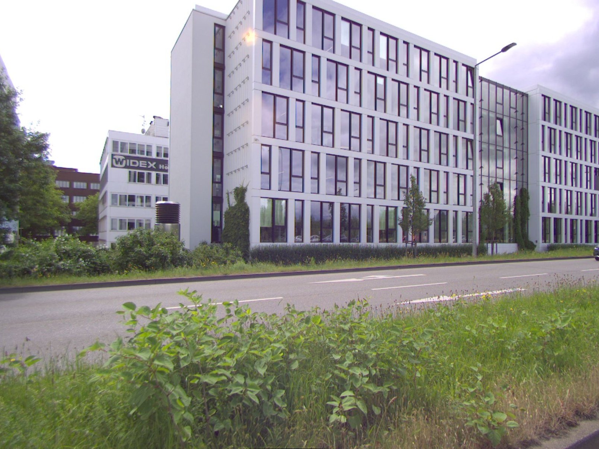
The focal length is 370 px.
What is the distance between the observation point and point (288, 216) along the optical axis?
2625cm

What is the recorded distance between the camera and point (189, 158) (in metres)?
28.5

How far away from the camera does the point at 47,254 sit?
46.6 ft

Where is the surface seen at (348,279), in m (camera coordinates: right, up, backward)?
(1.47, -1.60, -11.21)

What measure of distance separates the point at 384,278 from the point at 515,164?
141 ft

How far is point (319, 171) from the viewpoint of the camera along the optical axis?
2771 centimetres

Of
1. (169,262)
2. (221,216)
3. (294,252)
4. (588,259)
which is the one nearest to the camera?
(169,262)

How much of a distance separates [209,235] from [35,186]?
1849 cm

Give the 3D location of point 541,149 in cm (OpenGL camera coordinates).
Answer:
(2900, 868, -4467)

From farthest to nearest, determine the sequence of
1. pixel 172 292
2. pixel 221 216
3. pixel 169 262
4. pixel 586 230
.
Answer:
pixel 586 230, pixel 221 216, pixel 169 262, pixel 172 292

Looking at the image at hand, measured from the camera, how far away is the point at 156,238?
1727 centimetres

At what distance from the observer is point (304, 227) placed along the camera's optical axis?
26897mm

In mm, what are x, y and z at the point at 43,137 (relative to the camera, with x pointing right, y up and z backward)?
(-7084, 2309, -10095)

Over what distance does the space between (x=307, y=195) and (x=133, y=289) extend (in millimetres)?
18922

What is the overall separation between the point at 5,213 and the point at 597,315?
40.8 ft

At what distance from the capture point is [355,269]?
13.9 metres

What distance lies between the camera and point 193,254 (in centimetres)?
1850

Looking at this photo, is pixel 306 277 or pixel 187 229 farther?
pixel 187 229

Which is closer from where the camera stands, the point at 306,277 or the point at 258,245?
the point at 306,277

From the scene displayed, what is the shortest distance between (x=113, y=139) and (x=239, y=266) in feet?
165

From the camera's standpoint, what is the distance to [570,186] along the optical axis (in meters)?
48.3

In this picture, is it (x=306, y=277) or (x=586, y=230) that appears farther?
(x=586, y=230)

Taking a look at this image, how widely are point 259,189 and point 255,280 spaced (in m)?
14.9
